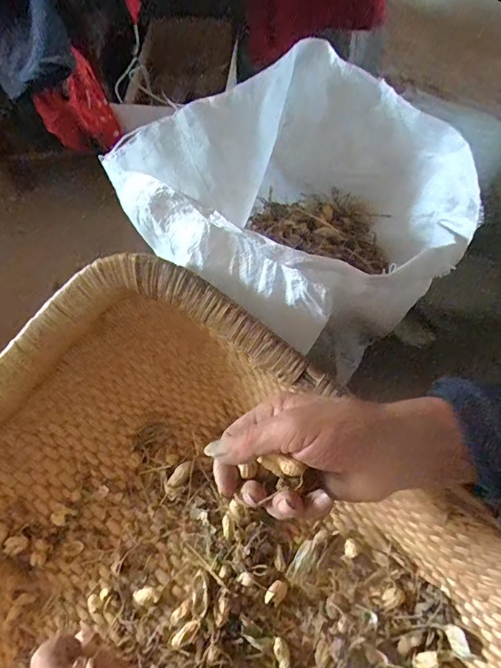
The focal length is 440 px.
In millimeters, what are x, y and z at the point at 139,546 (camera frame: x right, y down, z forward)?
(-108, 206, 431)

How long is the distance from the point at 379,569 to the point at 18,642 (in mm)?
337

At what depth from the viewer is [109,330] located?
0.460 metres

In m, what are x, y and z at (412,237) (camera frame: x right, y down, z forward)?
(0.184, -0.110, 0.503)

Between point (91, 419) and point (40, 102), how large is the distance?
2.335ft

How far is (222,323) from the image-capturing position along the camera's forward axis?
15.27 inches

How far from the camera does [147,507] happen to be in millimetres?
449

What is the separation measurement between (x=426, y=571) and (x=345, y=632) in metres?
0.090

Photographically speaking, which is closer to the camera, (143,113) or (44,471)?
(44,471)

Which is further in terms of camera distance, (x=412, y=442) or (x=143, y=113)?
(x=143, y=113)

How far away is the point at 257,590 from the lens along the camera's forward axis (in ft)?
1.319

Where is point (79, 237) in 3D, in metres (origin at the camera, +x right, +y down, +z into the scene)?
(-0.438, -0.245, 1.134)

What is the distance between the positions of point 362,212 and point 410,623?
456 millimetres

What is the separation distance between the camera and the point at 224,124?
1.554 ft

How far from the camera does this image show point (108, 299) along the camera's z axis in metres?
0.411

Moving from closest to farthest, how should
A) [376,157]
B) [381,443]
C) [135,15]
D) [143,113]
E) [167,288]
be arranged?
[381,443] → [167,288] → [376,157] → [135,15] → [143,113]

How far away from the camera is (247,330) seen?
381mm

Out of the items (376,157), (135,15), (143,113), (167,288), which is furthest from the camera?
(143,113)

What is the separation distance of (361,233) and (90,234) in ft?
2.535

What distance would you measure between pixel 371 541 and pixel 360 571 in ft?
0.092

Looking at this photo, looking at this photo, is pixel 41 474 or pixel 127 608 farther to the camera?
pixel 41 474

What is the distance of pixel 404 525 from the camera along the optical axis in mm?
389

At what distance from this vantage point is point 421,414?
27.8cm
